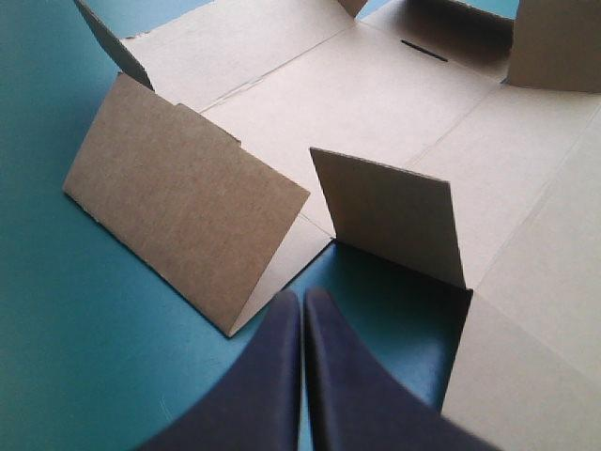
Straight-line distance, pixel x=501, y=205 to the teal-green cover seen at x=56, y=329: 0.327 m.
The camera is separated from the box seen at x=376, y=94 by 0.466 m.
When pixel x=297, y=44 and the teal-green cover seen at x=56, y=329 are compared by distance to the camera, the closer is the teal-green cover seen at x=56, y=329.
The z-distance from the camera to pixel x=97, y=202 is 0.339 m.
In the depth comparison of pixel x=501, y=205 and pixel x=400, y=318, the closer one is pixel x=400, y=318.
